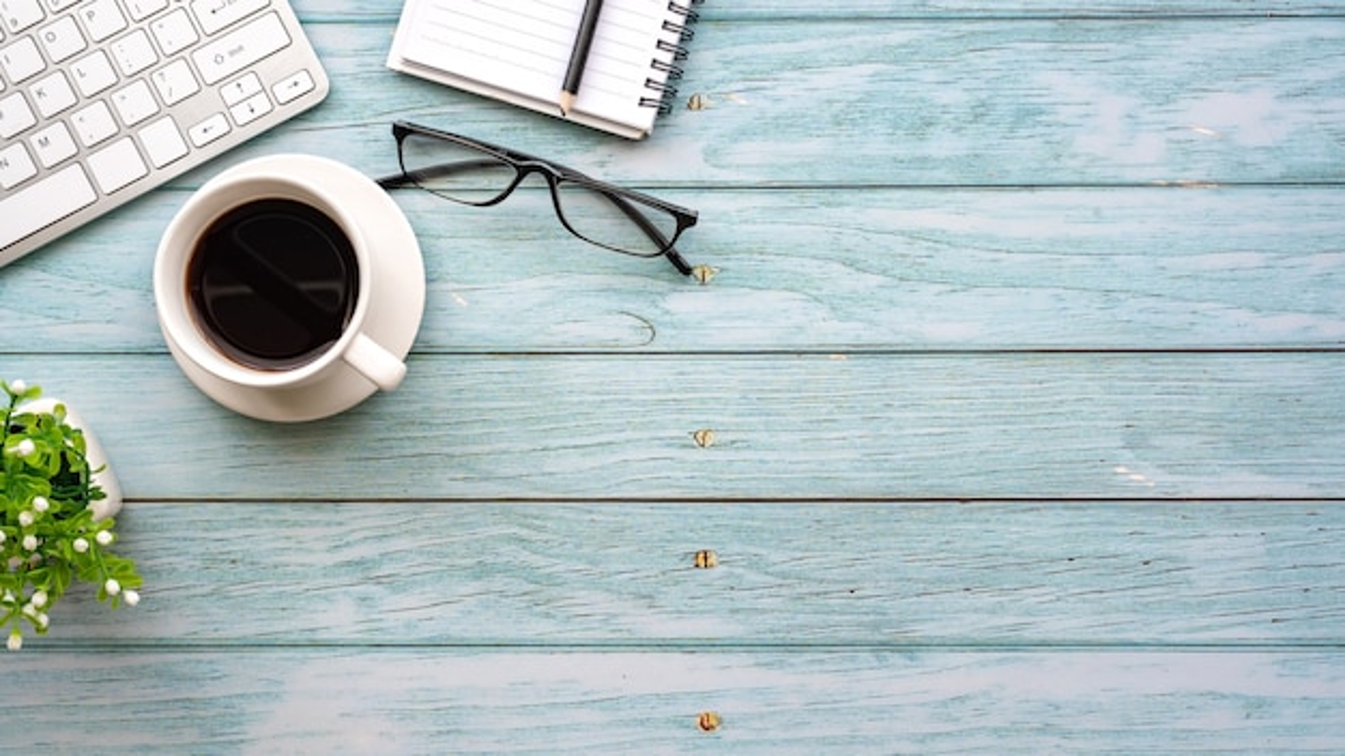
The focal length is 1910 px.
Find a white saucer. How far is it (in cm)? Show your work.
Location: (383, 299)
Edges: (286, 422), (379, 187)
Size in the image = √((379 - 286)² + (422 - 187)²) = 253 px
Real size ≈ 10.7 cm
Distance from the camera = focal length · real size / size in the image = 1910 · 10.7 / 253 = 80.8 cm
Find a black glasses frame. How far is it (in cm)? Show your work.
Location: (553, 183)
Edges: (394, 136), (684, 230)
Size in the image = √((684 - 394)² + (230 - 136)²) = 305 px
Real size ≈ 13.0 cm
Distance from the camera = focal length · real size / size in the image = 1910 · 13.0 / 305 = 81.4 cm
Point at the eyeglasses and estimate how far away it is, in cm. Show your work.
Location: (566, 190)
Edges: (398, 147), (680, 235)
Size in the image = √((680 - 398)² + (235 - 147)²) = 295 px
Real size ≈ 12.8 cm
Distance from the camera = focal length · real size / size in the image = 1910 · 12.8 / 295 = 82.9 cm
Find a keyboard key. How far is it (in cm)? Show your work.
Location: (241, 48)
Edges: (198, 69), (284, 26)
Size in the image = √((284 - 198)² + (69 - 26)²) = 96 px
Real size ≈ 4.1 cm
Distance from the camera = focal length · real size / size in the image = 1910 · 4.1 / 96 = 81.6 cm
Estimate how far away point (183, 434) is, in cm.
83.6
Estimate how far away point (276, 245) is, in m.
0.794
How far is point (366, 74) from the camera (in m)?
0.832
